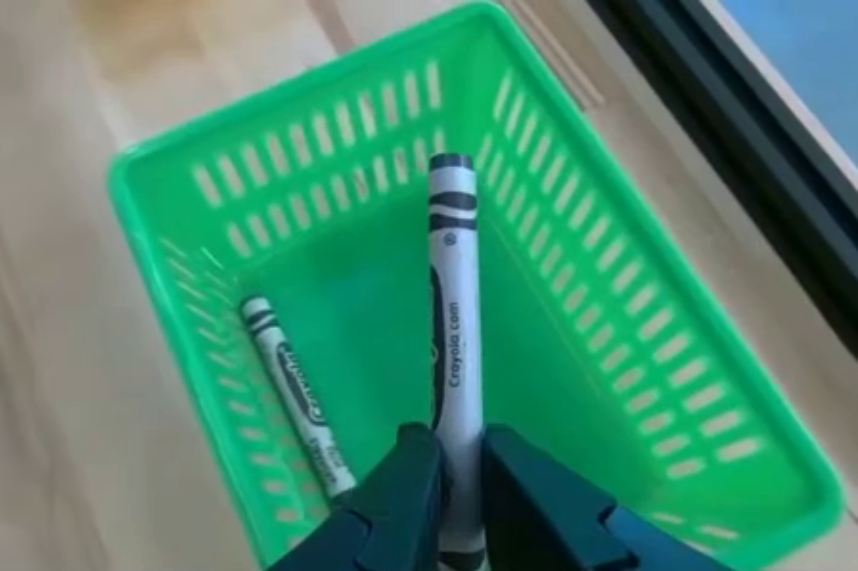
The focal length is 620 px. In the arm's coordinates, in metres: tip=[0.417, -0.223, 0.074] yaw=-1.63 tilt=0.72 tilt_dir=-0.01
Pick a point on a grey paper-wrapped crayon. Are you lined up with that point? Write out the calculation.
Grey paper-wrapped crayon: pixel (451, 328)
Spot straight below the gripper: (453, 500)
Error right in the picture ≈ -0.003 m
Error up in the picture ≈ 0.018 m
Picture right, in the arm's axes = (cos(yaw), sin(yaw)) = (cos(-1.63), sin(-1.63)) = (-0.059, -0.998)
Picture up, in the arm's axes = (-sin(yaw), cos(yaw)) = (0.998, -0.059)
Move = error right * picture right + error up * picture up = -0.003 * (-0.059, -0.998) + 0.018 * (0.998, -0.059) = (0.018, 0.002) m
New position = tip + move = (0.417, -0.223) + (0.018, 0.002) = (0.435, -0.221) m
Distance to move = sqrt(0.018^2 + 0.002^2) = 0.018 m
Lined up (within 0.02 m)? 0.018 < 0.02, so yes
